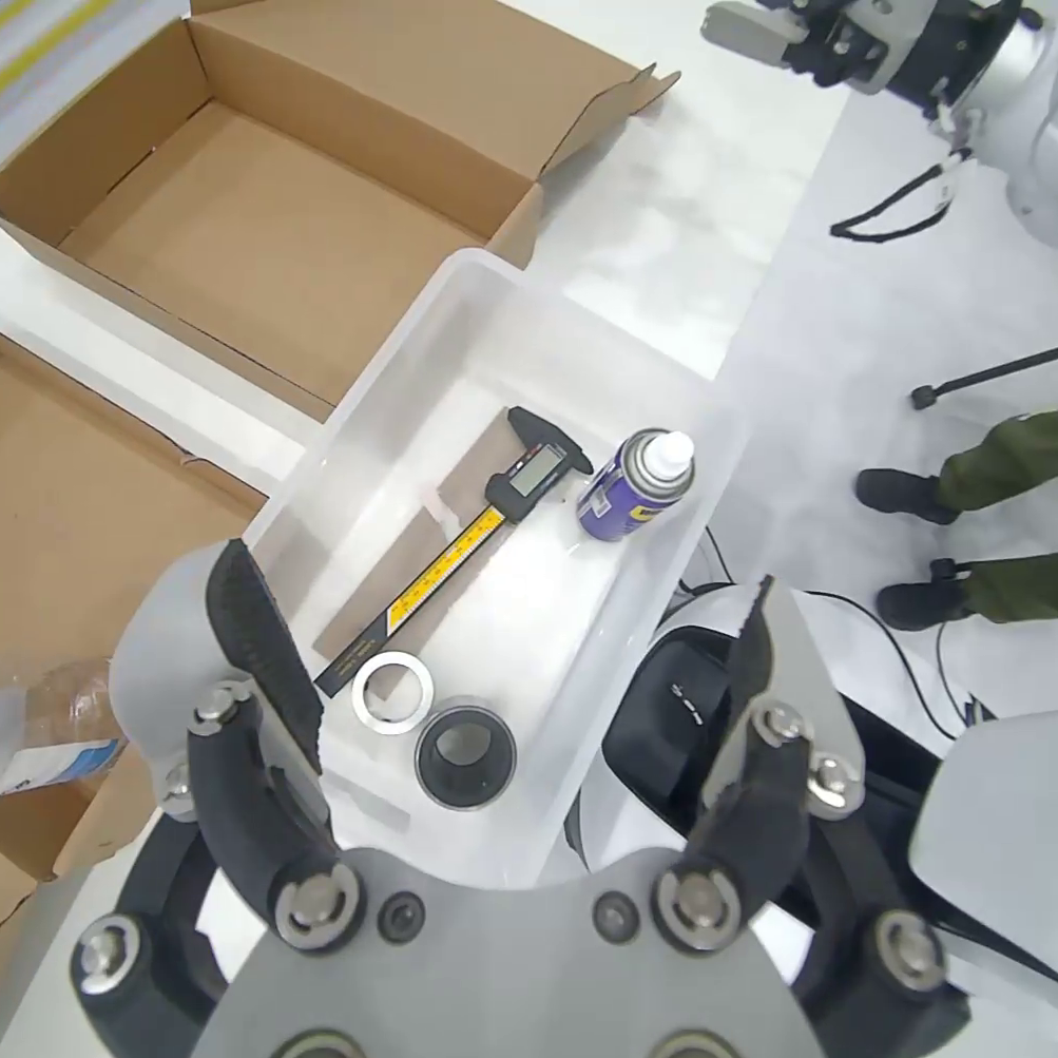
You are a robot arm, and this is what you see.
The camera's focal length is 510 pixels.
foreground pick, the cardboard scrap vs the spray can = The spray can.
camera range to the digital caliper = 13 inches.
